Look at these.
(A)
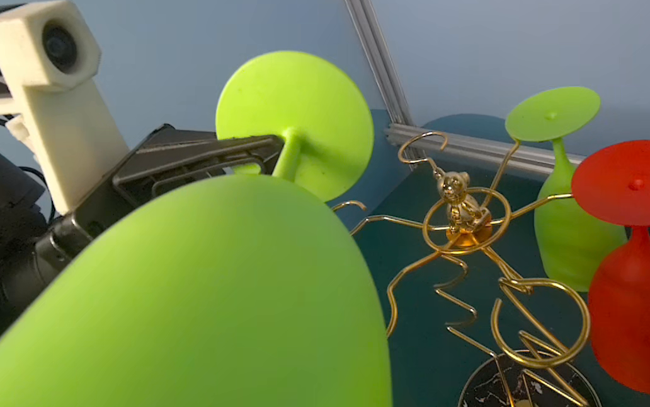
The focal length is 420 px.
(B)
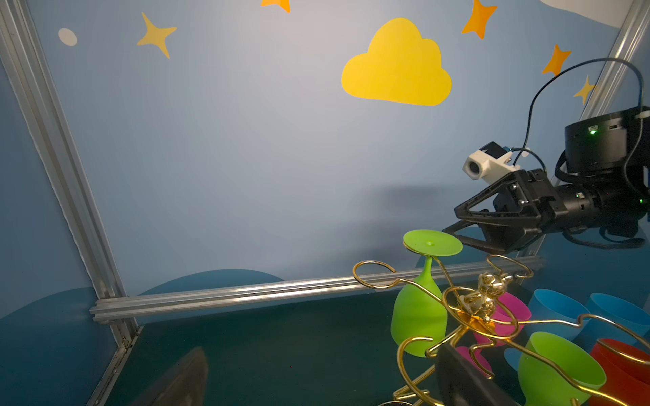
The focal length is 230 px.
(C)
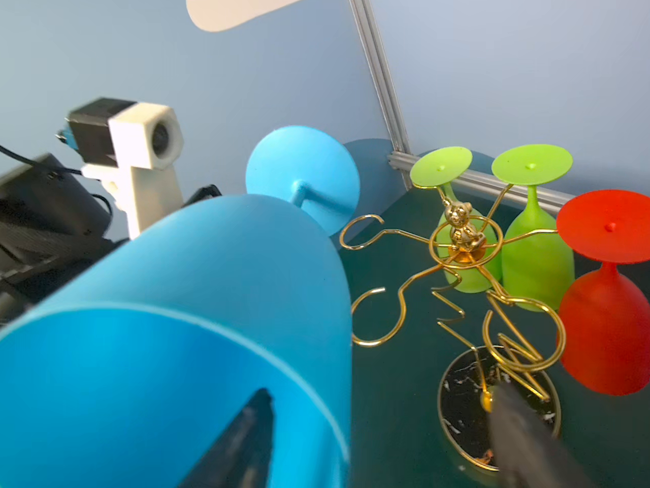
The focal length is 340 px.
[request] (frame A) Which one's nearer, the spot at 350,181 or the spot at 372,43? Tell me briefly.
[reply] The spot at 350,181, I think.
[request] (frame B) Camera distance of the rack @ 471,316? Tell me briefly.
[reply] Estimated at 0.210 m.
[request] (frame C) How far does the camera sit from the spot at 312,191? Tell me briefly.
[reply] Around 0.237 m.
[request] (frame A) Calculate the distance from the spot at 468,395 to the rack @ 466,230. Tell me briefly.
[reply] approx 0.283 m
